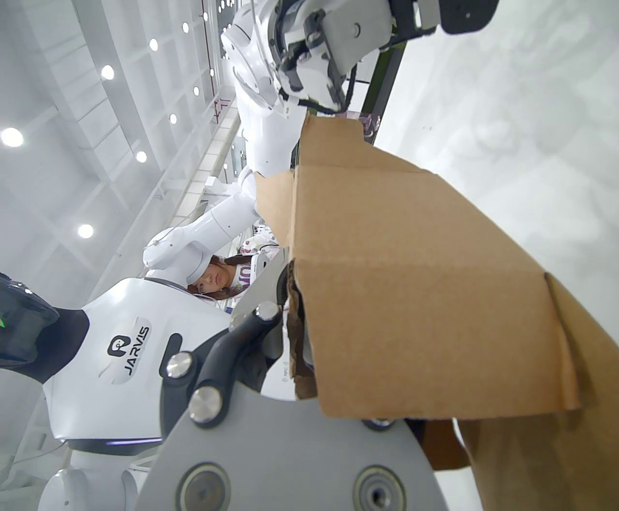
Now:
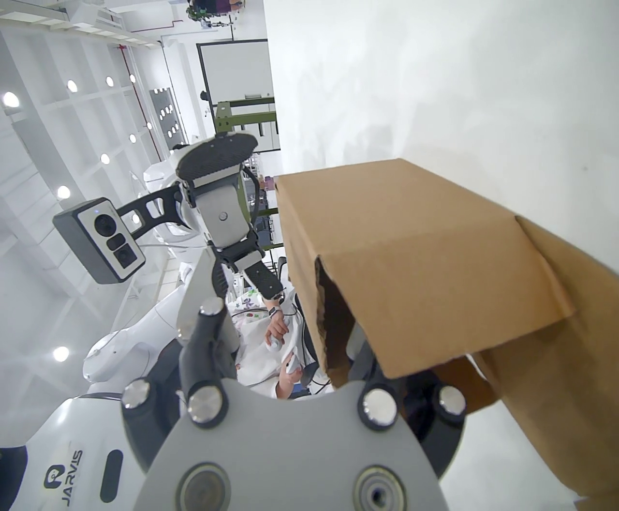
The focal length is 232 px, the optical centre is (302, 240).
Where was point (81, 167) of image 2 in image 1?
[128, 49]
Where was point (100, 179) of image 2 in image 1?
[145, 67]
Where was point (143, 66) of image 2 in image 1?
out of view
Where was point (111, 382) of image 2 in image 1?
[168, 271]
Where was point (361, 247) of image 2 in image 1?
moved
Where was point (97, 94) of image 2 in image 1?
out of view
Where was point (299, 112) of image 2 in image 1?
[458, 48]
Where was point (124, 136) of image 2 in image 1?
[177, 22]
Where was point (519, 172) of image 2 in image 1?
out of view
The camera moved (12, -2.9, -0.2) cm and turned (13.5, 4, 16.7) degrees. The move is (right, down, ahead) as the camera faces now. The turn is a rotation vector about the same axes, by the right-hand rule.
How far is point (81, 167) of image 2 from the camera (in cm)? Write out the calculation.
Same point in image 1: (128, 49)
Lens distortion: too large to triangulate
Estimated depth ~ 428.3 cm
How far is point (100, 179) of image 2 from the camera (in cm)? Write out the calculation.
Same point in image 1: (145, 67)
Lens distortion: too large to triangulate
Estimated depth ~ 475.2 cm
